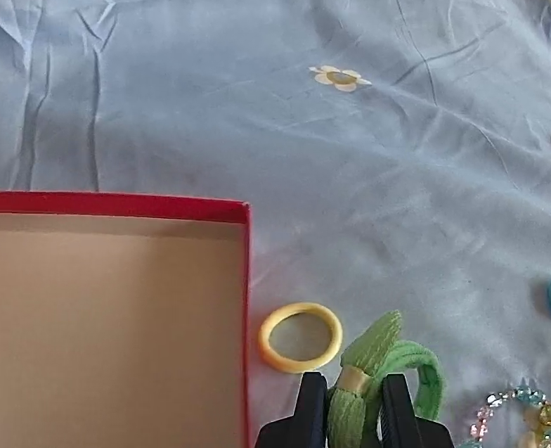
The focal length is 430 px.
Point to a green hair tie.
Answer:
[372,385]

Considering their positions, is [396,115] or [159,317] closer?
[159,317]

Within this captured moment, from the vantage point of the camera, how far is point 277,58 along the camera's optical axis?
0.356m

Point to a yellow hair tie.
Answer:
(301, 337)

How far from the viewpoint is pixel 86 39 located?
0.336 m

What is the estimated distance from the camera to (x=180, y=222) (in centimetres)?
22.7

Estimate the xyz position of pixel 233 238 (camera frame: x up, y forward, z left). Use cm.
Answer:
(-0.7, 22.6, 2.2)

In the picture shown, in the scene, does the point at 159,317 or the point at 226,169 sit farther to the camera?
the point at 226,169

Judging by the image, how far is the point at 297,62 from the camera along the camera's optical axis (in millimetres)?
358

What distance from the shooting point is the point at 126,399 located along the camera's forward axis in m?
0.169

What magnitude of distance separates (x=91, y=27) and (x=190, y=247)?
25.0 centimetres

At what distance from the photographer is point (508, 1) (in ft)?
1.339

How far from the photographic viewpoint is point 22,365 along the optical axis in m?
0.173

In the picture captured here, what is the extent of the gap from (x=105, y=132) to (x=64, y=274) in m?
0.112

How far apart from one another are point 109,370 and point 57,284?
0.192 ft

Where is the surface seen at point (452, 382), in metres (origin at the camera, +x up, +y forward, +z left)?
(-0.074, 0.182, -0.082)

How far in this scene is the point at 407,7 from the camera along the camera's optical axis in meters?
0.388

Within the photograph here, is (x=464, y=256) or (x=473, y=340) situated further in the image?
(x=464, y=256)

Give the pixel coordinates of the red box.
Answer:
(239,264)

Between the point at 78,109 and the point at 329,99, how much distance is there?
19.3cm
